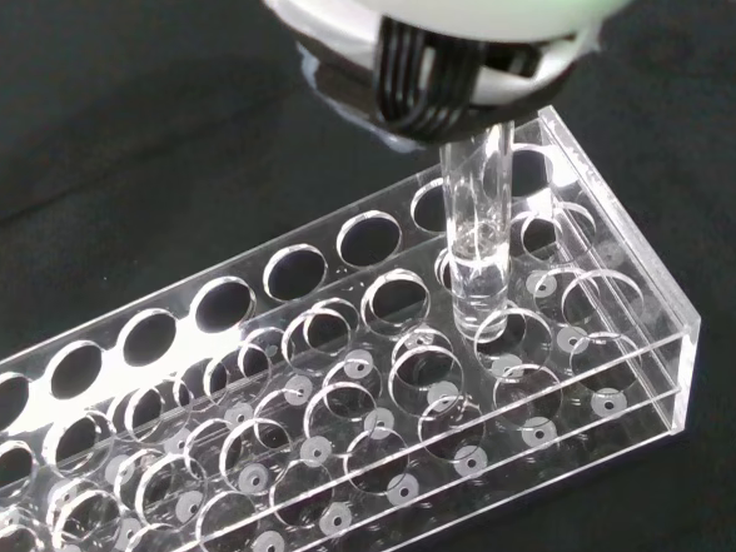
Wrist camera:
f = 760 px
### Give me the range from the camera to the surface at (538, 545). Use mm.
236

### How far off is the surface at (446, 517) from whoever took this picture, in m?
0.247

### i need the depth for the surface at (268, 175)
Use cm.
35.0

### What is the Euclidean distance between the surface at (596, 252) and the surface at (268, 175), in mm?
179

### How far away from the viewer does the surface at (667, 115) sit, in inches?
12.1

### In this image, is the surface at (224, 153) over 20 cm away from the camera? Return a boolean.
true

